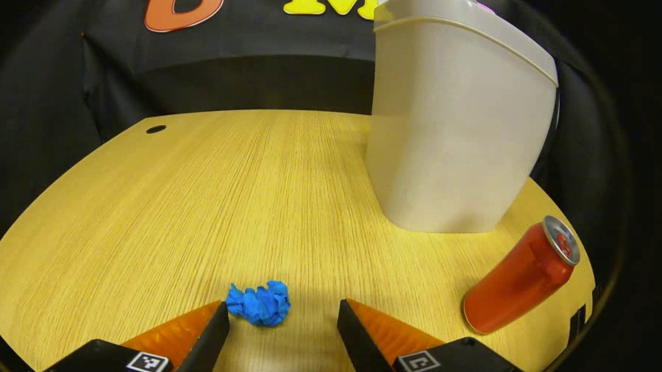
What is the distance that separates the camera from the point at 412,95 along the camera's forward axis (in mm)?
173

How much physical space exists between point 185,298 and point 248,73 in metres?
0.58

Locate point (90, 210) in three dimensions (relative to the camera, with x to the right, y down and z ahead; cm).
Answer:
(-29.1, 2.3, 17.2)

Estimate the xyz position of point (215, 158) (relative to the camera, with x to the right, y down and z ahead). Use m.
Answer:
(-0.162, -0.049, 0.306)

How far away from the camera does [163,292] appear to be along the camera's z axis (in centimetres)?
12.6

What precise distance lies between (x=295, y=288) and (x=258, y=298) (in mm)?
33

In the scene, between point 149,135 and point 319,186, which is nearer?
point 319,186

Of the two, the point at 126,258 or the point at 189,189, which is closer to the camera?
the point at 126,258

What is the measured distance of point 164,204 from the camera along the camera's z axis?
0.21m

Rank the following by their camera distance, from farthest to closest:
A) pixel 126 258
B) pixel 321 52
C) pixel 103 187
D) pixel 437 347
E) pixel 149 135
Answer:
pixel 321 52 → pixel 149 135 → pixel 103 187 → pixel 126 258 → pixel 437 347

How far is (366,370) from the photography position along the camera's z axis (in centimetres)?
7.9

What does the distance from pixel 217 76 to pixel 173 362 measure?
647 mm

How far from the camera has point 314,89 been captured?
0.56 metres

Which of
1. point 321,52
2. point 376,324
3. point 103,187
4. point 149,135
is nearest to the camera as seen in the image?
point 376,324

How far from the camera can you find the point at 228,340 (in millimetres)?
111

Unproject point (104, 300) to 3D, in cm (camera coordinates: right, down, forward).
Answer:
(-17.8, 10.0, 9.8)

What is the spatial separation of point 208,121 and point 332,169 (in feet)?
1.08

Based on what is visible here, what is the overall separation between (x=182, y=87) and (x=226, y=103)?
0.467 ft

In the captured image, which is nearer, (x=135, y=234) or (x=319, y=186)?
(x=135, y=234)

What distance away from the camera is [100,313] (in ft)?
0.28

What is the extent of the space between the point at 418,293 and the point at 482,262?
101 mm

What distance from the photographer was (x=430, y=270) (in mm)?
189

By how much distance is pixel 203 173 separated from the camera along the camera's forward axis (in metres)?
0.27
